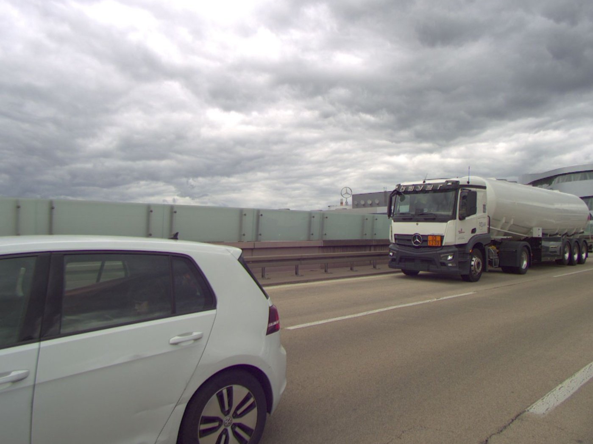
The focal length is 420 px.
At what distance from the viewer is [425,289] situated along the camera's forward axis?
1064cm

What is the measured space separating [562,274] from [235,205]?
11.1 m

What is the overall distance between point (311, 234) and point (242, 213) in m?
3.10

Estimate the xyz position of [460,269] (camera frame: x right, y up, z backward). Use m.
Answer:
(4.65, -1.30, -12.12)

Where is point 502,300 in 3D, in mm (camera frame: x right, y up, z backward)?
(4352, -1606, -9074)

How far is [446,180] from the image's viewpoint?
12639mm

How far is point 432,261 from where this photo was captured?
12.7 m

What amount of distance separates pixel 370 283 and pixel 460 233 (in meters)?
3.07

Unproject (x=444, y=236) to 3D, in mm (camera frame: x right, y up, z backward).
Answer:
(4235, -398, -12273)

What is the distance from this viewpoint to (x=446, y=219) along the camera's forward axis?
12226 mm

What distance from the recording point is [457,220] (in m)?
12.2

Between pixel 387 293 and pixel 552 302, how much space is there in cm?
331

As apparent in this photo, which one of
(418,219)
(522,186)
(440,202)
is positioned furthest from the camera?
(522,186)

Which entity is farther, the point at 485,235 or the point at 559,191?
the point at 559,191

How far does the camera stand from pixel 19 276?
2032mm

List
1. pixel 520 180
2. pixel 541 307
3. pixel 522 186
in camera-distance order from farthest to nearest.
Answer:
pixel 520 180, pixel 522 186, pixel 541 307

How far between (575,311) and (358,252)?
23.8 ft

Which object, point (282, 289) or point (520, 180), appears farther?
point (520, 180)

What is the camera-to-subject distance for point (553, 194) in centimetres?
1770

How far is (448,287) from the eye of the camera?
11.1 meters

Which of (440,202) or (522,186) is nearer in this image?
(440,202)

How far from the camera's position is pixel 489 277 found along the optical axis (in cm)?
1370

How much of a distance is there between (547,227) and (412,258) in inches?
309
